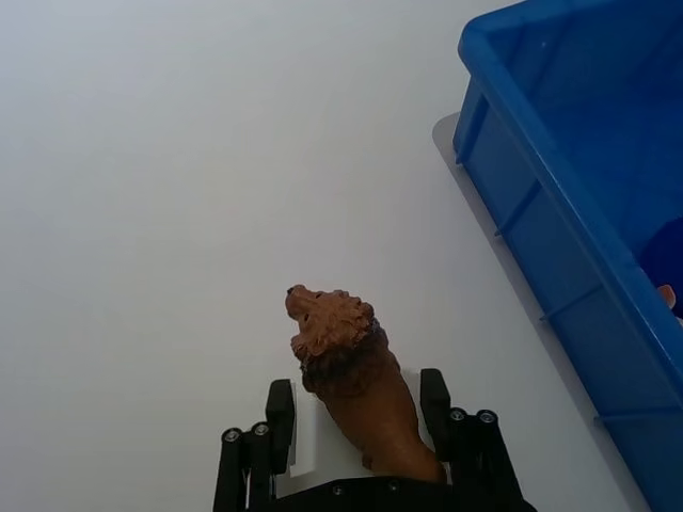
Going by depth from the camera, is the spot at pixel (514, 182) the nearer one relative to the brown doll near (352, 384)?
A. No
B. Yes
A
How far apart are the brown doll near (352, 384) and the spot at pixel (81, 116) in real space, point to point?
A. 230 millimeters
B. 151 millimeters
C. 351 millimeters
A
How much distance separates the camera from the spot at pixel (490, 275)?
A. 208 millimeters
B. 349 millimeters
A
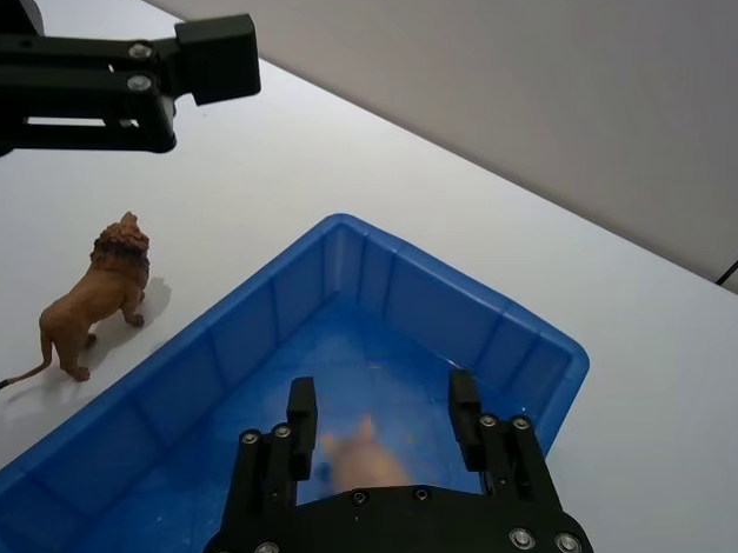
Going by depth from the camera, is the spot at pixel (619, 430) the nearer one relative to the spot at pixel (320, 211)?
A. Yes
B. No
A
How far apart are the lion doll near (94, 300) and the spot at pixel (639, 73) in real space, point to point?
A. 243 millimeters
B. 431 millimeters
B
How much distance separates the camera from the lion doll near (94, 300)?
A. 31 millimeters
B. 281 millimeters
C. 134 millimeters
D. 64 millimeters
B
